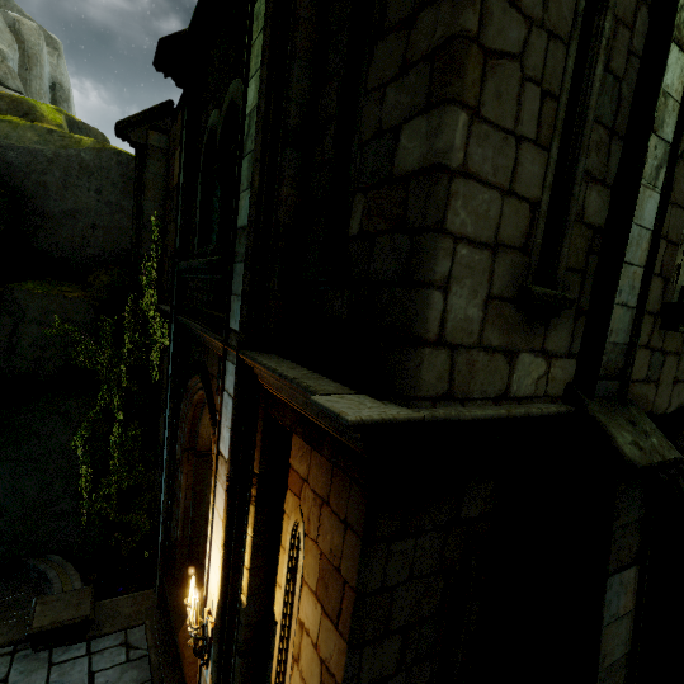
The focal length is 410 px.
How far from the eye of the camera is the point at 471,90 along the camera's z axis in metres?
2.17

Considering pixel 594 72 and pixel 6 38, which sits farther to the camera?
pixel 6 38

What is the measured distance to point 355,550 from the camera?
2708mm

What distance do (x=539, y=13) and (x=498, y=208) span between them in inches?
42.2

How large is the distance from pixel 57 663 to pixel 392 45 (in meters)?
9.19

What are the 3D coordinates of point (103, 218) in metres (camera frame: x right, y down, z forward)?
(-7.04, -3.59, 12.49)

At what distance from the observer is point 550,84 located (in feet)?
8.06

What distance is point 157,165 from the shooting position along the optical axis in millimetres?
10325

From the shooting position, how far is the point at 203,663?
13.9ft

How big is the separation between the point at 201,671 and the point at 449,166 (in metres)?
5.68

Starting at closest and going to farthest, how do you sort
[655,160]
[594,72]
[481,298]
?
[481,298] → [594,72] → [655,160]

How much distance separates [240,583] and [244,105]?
15.0ft

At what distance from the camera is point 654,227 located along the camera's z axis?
310 cm

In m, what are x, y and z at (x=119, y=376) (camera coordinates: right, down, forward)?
(-6.22, 1.01, 11.57)

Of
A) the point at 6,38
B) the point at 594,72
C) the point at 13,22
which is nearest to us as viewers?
the point at 594,72

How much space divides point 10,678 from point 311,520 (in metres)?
6.50

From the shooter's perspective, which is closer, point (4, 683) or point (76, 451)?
point (4, 683)

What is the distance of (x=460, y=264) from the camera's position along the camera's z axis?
2.30m

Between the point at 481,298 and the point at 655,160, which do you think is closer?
the point at 481,298

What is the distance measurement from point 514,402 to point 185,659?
20.0ft

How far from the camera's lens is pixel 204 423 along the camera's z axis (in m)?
6.76

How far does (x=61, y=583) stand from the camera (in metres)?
8.24

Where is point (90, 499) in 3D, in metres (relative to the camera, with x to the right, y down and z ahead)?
(-6.46, 4.10, 10.45)
